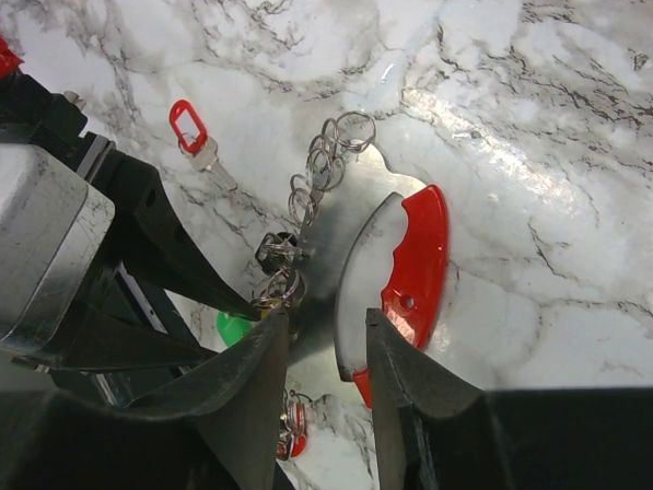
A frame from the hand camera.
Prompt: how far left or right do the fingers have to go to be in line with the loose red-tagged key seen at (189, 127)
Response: 10.5 centimeters to the left.

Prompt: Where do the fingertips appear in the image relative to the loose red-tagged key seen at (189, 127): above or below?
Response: Below.

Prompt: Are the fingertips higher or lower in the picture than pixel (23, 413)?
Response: Higher.

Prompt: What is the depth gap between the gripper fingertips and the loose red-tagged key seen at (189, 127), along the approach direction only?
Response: 19.6 centimeters.

